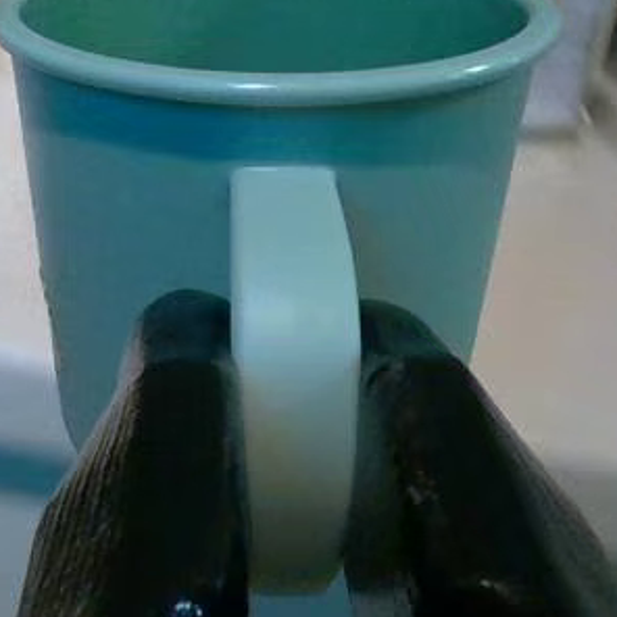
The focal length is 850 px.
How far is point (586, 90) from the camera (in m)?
0.53
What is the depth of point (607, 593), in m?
0.06
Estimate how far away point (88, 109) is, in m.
0.11
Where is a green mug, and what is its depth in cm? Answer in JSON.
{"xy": [274, 126], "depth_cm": 9.6}
